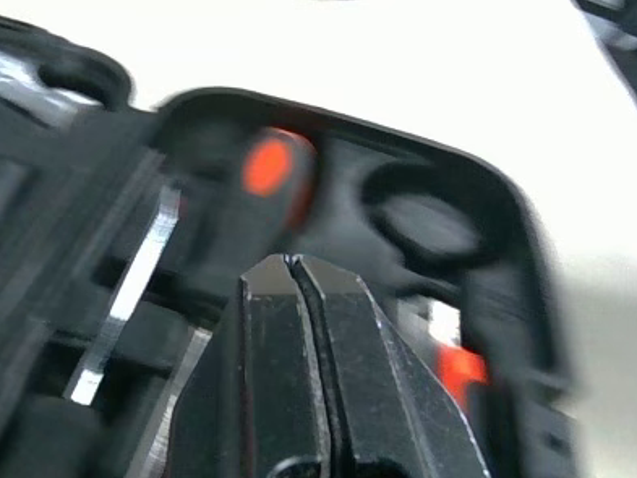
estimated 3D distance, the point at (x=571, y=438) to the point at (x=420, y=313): 5.1 cm
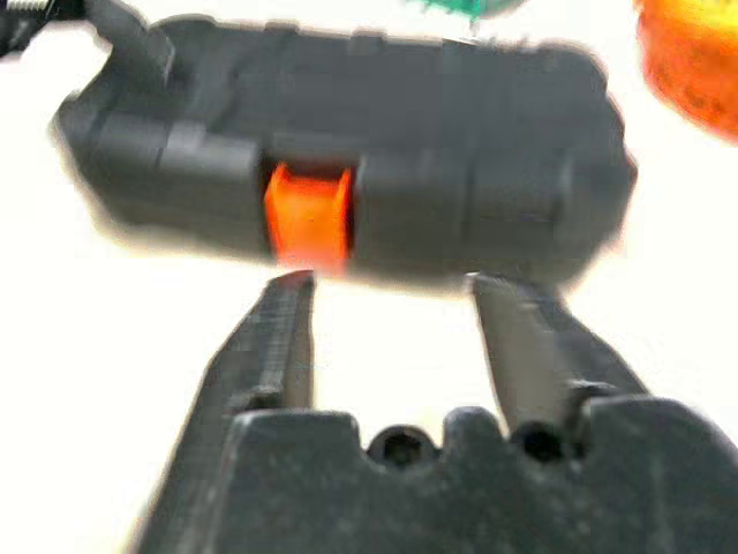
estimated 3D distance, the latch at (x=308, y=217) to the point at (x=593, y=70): 13.5 cm
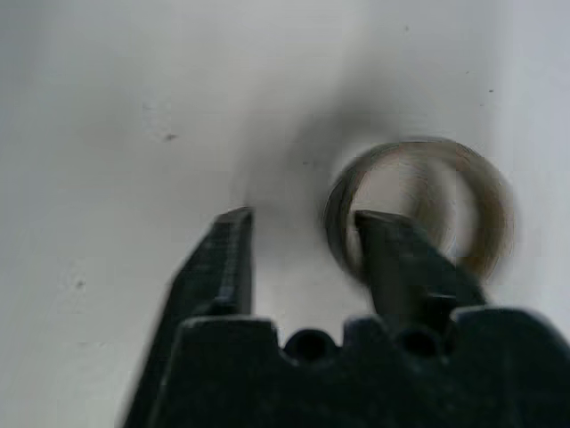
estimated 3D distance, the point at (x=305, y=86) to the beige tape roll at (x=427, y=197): 5.4 cm
